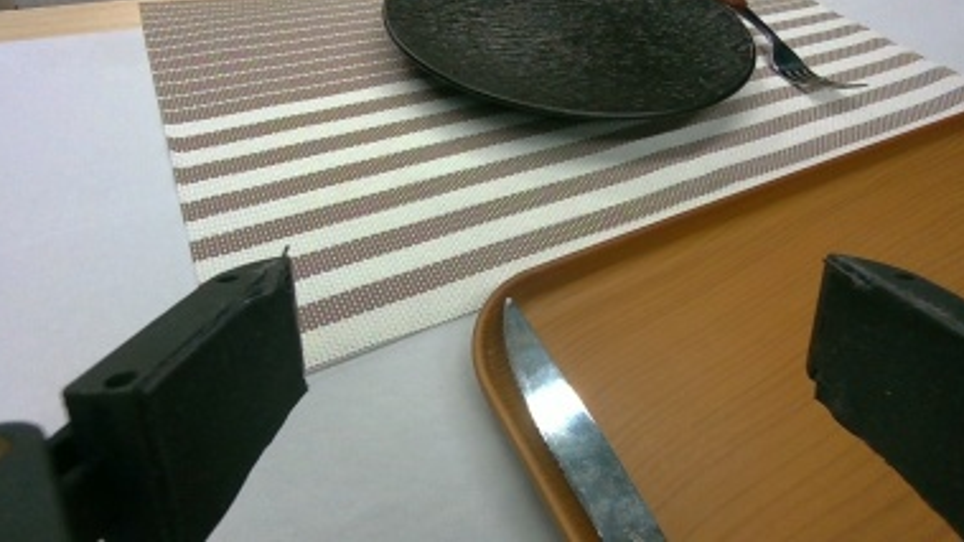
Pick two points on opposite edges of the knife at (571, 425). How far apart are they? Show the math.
Real size ≈ 1.5 cm
Opposite edges: (545, 442), (589, 415)
Size in the image = √((589 − 545)² + (442 − 415)²) = 52 px
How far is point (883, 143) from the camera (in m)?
0.273
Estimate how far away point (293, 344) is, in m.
0.088
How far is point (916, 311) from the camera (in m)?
0.071
